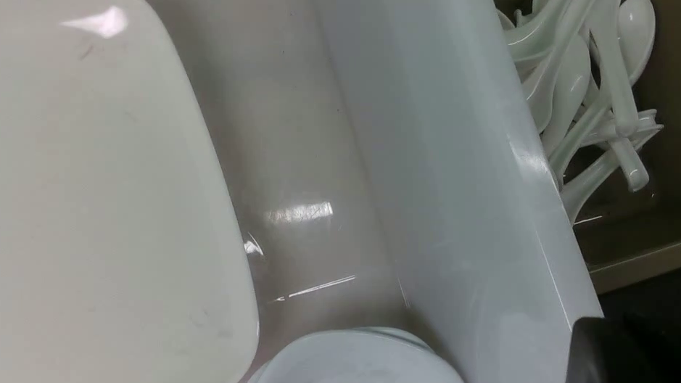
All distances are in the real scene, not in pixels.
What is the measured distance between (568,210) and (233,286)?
22.4 cm

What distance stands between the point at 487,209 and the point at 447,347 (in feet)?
0.35

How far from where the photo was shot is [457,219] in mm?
327

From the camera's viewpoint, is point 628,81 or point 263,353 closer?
point 263,353

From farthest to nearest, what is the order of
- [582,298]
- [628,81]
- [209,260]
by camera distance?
[628,81]
[209,260]
[582,298]

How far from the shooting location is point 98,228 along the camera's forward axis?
0.36 m

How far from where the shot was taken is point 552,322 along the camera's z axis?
0.922ft

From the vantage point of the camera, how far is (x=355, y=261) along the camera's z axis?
397mm

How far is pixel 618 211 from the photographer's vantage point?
1.451ft

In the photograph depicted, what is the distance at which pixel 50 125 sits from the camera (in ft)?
1.20

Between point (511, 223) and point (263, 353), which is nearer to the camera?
point (511, 223)

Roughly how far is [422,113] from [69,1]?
204 millimetres

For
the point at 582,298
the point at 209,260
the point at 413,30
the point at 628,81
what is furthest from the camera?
the point at 628,81

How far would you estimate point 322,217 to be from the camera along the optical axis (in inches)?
15.64

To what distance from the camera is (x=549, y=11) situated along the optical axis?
1.414 ft

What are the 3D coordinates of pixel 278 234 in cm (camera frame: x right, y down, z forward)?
(-3.6, 2.6, 38.8)

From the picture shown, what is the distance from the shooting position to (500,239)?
0.982 ft

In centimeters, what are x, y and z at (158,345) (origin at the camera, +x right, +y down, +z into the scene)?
(-9.6, 8.2, 35.4)

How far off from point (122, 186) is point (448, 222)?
17.9 cm

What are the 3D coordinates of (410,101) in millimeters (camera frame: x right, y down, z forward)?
(36, -46, 336)

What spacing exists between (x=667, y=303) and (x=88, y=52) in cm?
40.7

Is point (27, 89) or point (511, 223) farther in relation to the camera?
point (27, 89)

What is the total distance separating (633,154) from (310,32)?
0.23 metres
